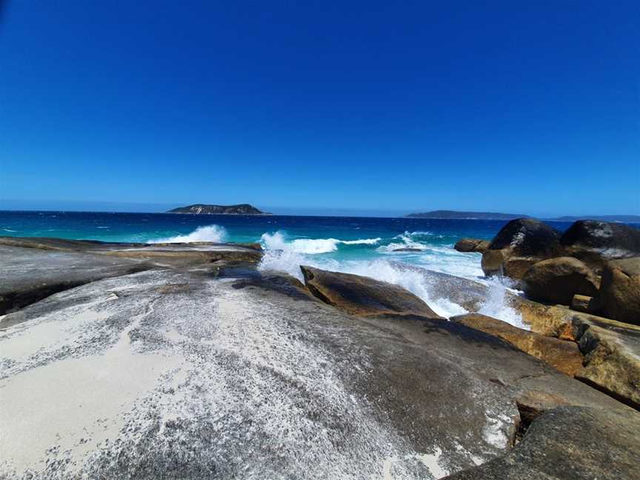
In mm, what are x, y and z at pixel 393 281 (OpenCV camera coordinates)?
(2588, 1444, 10930)

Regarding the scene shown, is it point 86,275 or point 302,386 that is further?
point 86,275

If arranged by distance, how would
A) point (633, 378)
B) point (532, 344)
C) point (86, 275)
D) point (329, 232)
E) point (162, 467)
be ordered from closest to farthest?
point (162, 467) → point (633, 378) → point (532, 344) → point (86, 275) → point (329, 232)

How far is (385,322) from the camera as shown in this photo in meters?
5.09

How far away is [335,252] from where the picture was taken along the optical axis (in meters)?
27.4

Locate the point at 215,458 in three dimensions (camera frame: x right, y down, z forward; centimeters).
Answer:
(-75, 157, 223)

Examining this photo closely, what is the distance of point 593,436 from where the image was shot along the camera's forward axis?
2.42 meters

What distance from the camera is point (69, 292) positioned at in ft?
19.2

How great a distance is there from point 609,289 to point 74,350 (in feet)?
32.9

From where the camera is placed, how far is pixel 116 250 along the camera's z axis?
1265 cm

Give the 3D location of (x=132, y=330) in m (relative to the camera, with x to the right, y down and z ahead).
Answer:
(-2.49, 1.20, 4.12)

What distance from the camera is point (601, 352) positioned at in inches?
169

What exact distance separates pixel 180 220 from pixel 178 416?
250 ft

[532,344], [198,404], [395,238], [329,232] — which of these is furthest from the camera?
[329,232]

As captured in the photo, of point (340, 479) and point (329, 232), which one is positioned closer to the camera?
point (340, 479)

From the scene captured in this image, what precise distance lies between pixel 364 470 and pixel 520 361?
291 cm

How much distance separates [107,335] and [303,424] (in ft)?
9.60

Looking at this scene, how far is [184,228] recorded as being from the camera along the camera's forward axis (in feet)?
160

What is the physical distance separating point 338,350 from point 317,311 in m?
1.40

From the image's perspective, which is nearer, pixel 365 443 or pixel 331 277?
pixel 365 443

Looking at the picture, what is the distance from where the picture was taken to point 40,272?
22.9 feet

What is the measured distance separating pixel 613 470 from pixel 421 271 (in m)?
9.19

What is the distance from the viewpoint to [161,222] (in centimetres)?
6088
